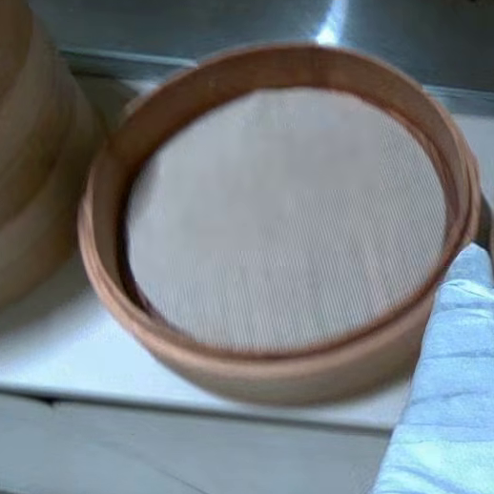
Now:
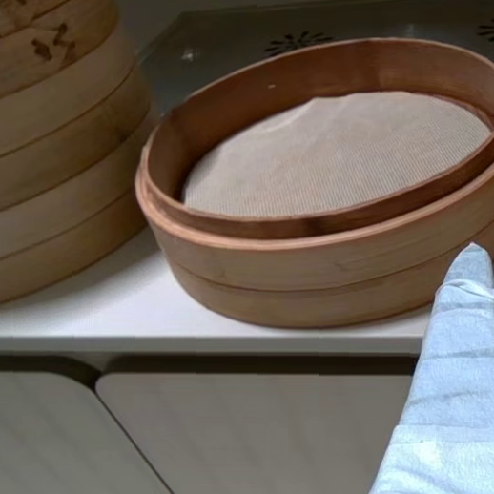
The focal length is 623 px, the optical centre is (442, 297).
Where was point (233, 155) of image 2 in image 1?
[175, 173]
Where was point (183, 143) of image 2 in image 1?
[120, 165]
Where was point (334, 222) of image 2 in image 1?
[298, 349]
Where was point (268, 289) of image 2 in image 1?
[232, 382]
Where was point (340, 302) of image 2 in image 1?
[300, 391]
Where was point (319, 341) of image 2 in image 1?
[278, 412]
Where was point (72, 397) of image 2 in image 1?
[29, 408]
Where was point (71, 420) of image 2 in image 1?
[27, 415]
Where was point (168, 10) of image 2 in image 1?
out of view
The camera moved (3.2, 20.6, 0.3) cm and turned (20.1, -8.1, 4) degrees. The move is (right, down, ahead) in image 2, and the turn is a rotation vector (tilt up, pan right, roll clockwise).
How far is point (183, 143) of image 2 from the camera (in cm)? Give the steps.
In image 1: (120, 165)
Lens distortion: small
Without the rotation = (120, 165) rotated by (-20.1, 8.1, -4) degrees = (226, 406)
Parallax in y = 406 - 143 = 263 px
Pixels from centre = 406 - 297 = 109 px
Depth = (focal length · move down - pixels from centre · move ahead) / parallax = (623 · 20.6 - 109 · 0.3) / 263 = (12833.8 - 32.7) / 263 = 12801.1 / 263 = 48.7 cm
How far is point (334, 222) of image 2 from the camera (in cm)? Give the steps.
In image 1: (298, 349)
Lens distortion: small
Without the rotation = (298, 349) rotated by (-20.1, 8.1, -4) degrees = (392, 590)
Parallax in y = 590 - 222 = 368 px
Pixels from centre = 590 - 297 = 293 px
Depth = (focal length · move down - pixels from centre · move ahead) / parallax = (623 · 20.6 - 293 · 0.3) / 368 = (12833.8 - 87.9) / 368 = 12745.9 / 368 = 34.6 cm
